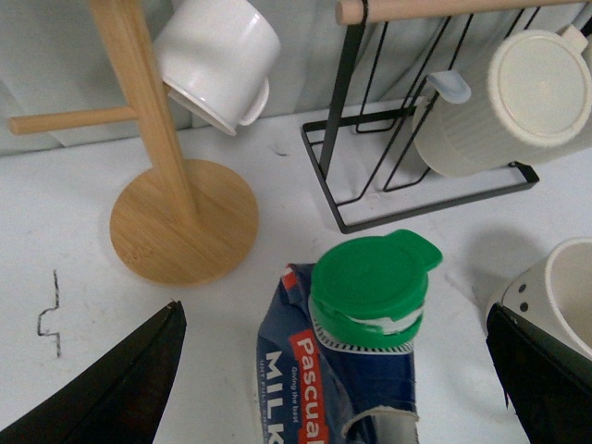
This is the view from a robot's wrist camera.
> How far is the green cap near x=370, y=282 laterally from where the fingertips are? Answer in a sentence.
Taken left-right from the claw, the green cap near x=370, y=282 is located 0.010 metres to the right.
